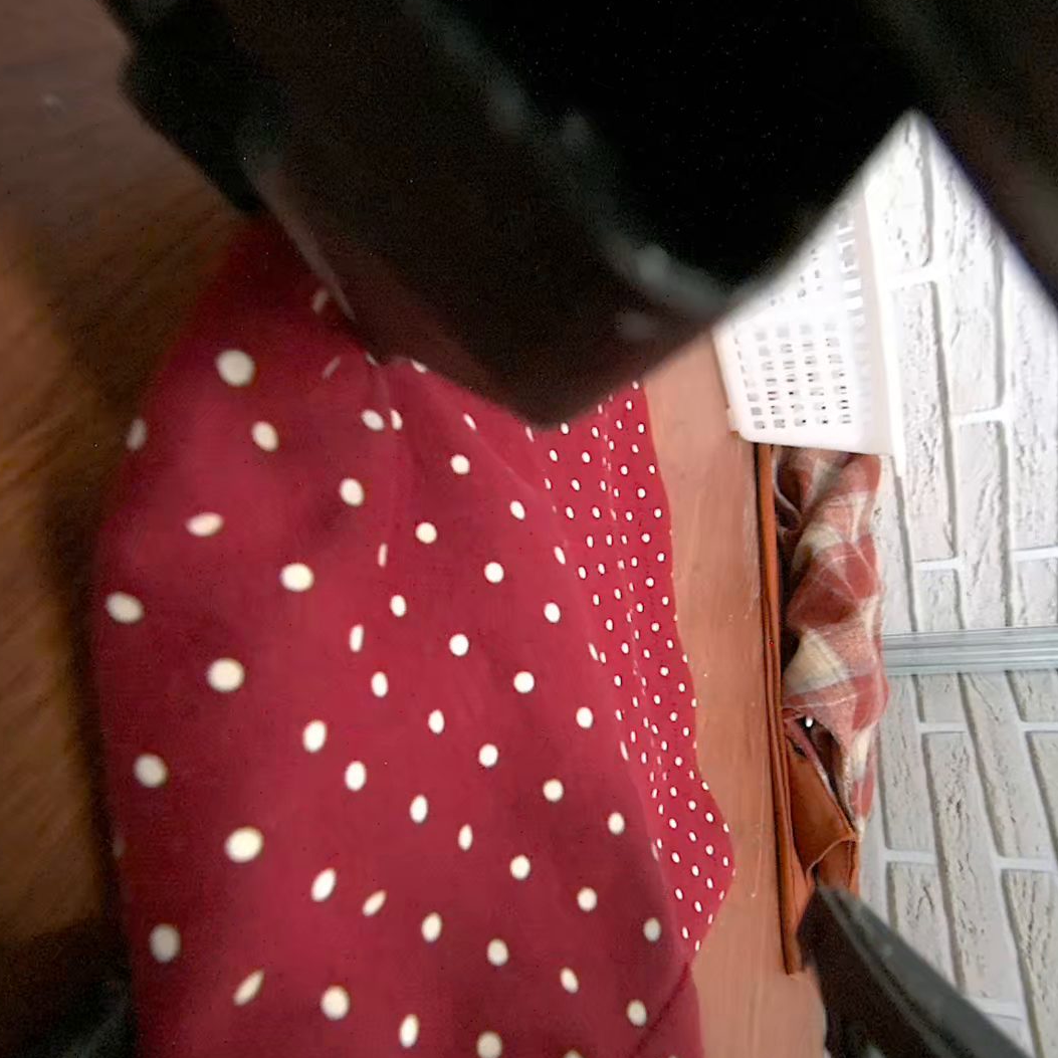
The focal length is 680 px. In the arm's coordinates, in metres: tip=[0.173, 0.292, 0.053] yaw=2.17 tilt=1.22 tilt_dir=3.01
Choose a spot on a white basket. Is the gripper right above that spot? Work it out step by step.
White basket: at (801, 348)
Going straight down, the gripper lands at: (303, 906)
Gap right in the picture ≈ 0.309 m
Gap up in the picture ≈ 0.263 m
Picture right, in the arm's axes = (cos(yaw), sin(yaw)) = (cos(2.17), sin(2.17)) = (-0.564, 0.826)
Picture up, in the arm's axes = (-sin(yaw), cos(yaw)) = (-0.826, -0.564)
Move = gap right × picture right + gap up × picture up = 0.309 × (-0.564, 0.826) + 0.263 × (-0.826, -0.564) = (-0.392, 0.107) m
Goal = tip + move = (0.173, 0.292) + (-0.392, 0.107) = (-0.219, 0.399) m
Length of the move = √((-0.392)² + 0.107²) = 0.406 m
Lined up (within 0.02 m)? 0.406 ≥ 0.02, so no
